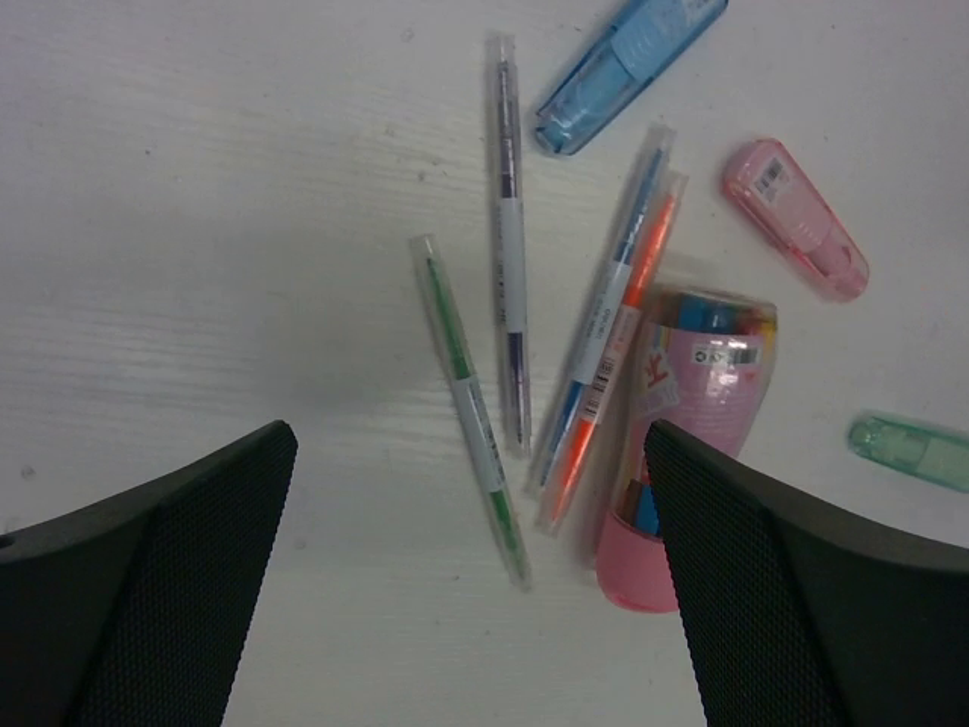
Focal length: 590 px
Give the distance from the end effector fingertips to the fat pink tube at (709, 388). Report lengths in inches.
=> 4.0 in.
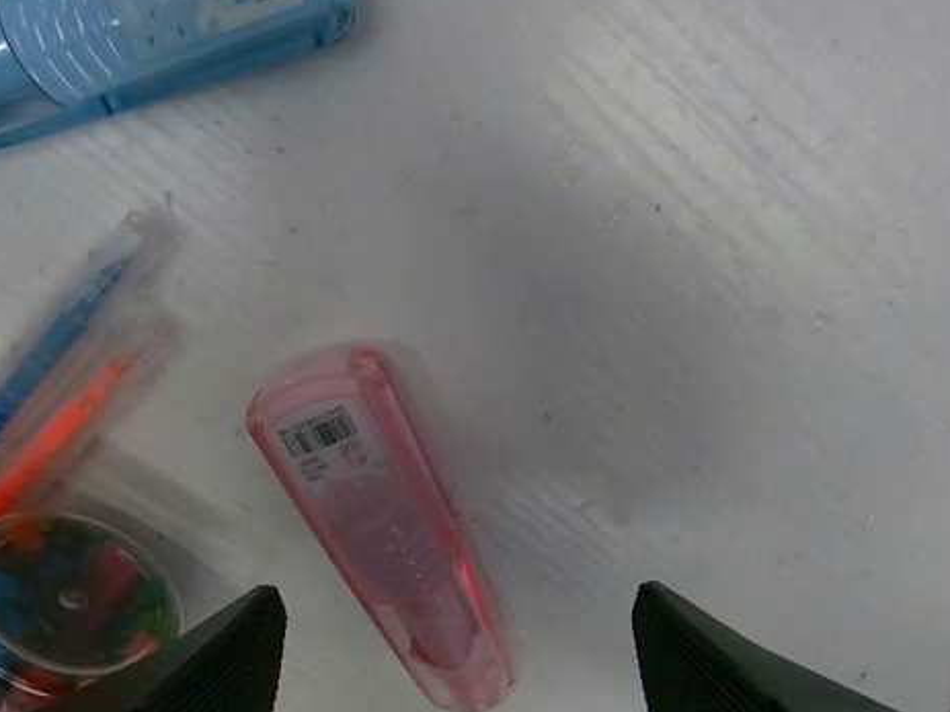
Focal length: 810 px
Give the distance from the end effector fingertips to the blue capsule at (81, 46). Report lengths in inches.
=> 4.0 in.
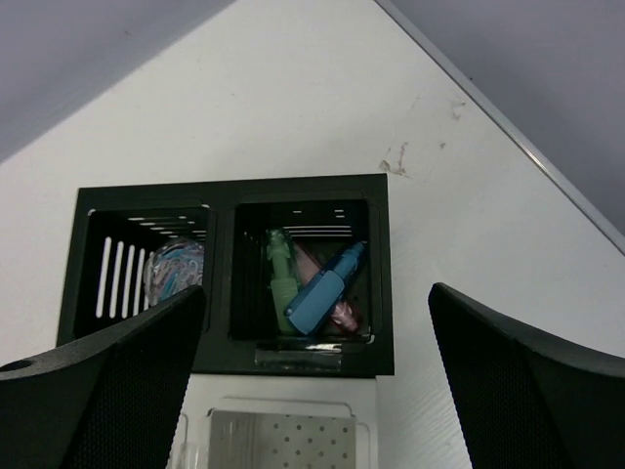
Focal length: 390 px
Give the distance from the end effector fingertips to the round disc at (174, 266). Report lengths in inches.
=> 6.4 in.
